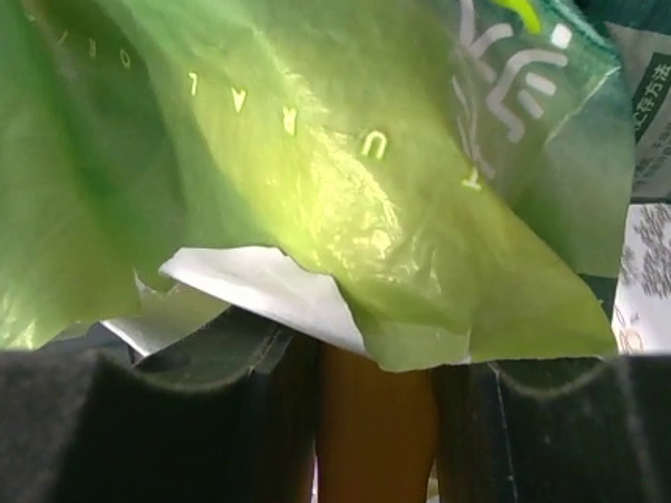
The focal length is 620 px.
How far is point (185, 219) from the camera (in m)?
0.095
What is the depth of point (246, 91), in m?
0.085
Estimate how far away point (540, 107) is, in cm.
9.2
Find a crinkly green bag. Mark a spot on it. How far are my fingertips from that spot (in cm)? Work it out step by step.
Where the fingertips would meet: at (379, 246), depth ≈ 14.9 cm
Crinkly green bag: at (319, 63), depth ≈ 8.2 cm
Forward = object depth - fingertip depth = 8.2 - 14.9 = -6.7 cm
Right of the fingertips ≈ -0.7 cm
Down from the fingertips ≈ -3.3 cm
Distance = √(forward² + right² + down²) = √((-6.7)² + (-0.7)² + (-3.3)²) = 7.5 cm
